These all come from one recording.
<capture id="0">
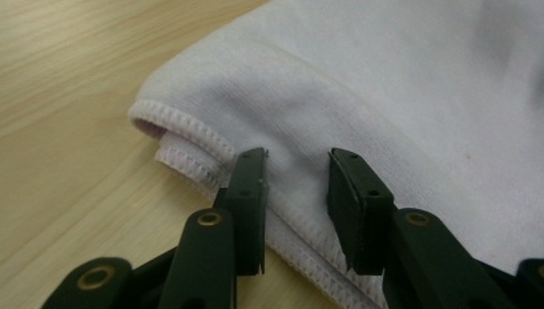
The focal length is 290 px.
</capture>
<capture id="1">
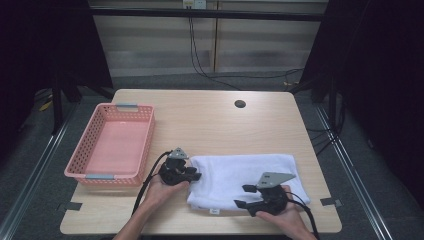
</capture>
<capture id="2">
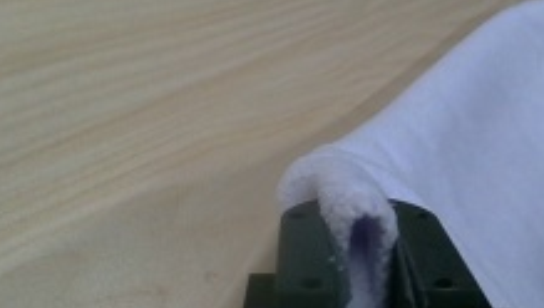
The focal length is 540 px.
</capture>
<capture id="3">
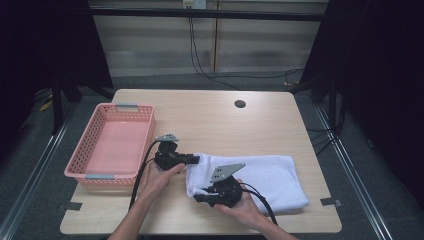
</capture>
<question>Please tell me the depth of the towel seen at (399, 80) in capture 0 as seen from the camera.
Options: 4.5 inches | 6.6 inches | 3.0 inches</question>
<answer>6.6 inches</answer>
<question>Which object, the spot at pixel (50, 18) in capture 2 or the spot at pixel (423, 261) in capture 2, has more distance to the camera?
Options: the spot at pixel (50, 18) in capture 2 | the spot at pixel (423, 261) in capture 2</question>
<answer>the spot at pixel (50, 18) in capture 2</answer>
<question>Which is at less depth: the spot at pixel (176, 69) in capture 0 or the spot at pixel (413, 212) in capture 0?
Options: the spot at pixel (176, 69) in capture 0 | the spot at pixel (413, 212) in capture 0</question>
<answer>the spot at pixel (413, 212) in capture 0</answer>
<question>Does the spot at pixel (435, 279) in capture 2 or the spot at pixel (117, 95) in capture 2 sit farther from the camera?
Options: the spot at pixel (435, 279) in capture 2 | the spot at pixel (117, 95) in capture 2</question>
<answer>the spot at pixel (117, 95) in capture 2</answer>
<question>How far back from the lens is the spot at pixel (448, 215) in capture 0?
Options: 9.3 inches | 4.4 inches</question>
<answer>4.4 inches</answer>
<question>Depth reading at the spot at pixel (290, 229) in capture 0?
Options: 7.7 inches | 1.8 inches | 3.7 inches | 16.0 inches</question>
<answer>3.7 inches</answer>
